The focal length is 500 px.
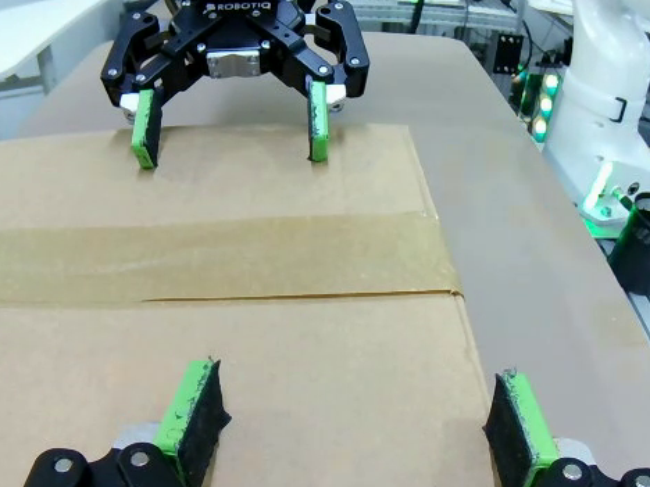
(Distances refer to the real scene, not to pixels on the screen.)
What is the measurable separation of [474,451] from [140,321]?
0.125 m

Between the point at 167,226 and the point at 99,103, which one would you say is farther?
the point at 99,103

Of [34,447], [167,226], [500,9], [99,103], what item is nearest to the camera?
[34,447]

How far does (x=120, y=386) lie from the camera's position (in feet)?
0.509

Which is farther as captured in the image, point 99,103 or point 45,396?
point 99,103

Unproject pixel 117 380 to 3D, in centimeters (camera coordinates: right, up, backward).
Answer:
(-7.1, -4.6, -15.8)

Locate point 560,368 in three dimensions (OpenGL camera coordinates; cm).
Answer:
(14.9, -7.9, -29.0)

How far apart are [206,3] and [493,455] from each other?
0.278 m

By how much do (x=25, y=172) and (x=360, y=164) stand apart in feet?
0.628

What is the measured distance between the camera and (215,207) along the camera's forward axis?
23.0cm

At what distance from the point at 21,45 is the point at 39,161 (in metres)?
0.763

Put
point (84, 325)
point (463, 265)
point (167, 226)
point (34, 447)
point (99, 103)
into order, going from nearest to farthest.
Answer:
point (34, 447), point (84, 325), point (167, 226), point (463, 265), point (99, 103)

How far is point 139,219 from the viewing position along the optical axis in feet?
0.734

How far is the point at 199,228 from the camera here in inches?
8.61

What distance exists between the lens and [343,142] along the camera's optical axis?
27.4cm

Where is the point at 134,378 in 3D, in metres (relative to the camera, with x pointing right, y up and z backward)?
(-0.065, -0.046, -0.160)

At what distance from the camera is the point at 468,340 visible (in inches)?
6.81

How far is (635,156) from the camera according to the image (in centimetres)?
57.3

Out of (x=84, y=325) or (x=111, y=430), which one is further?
(x=84, y=325)

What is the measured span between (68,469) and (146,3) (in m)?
2.604

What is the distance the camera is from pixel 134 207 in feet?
0.756

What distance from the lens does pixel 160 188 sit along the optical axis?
0.793ft

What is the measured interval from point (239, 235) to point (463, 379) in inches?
4.39
